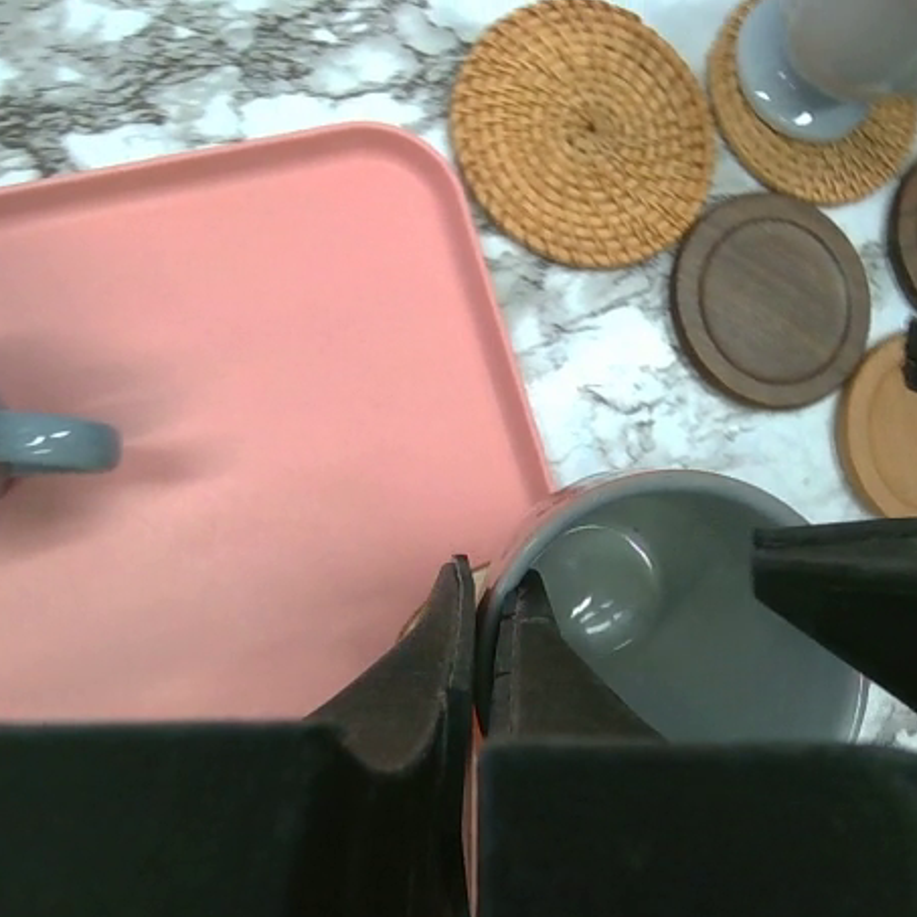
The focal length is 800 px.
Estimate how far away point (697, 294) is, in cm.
31.3
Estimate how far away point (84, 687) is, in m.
0.257
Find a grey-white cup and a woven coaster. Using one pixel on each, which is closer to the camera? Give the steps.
Grey-white cup: pixel (642, 557), depth: about 17.1 cm
Woven coaster: pixel (579, 114), depth: about 30.6 cm
Compare the depths: 17.1 < 30.6
Closer: grey-white cup
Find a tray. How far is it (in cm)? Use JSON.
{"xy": [270, 306], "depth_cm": 27.8}
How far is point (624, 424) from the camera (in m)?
0.310
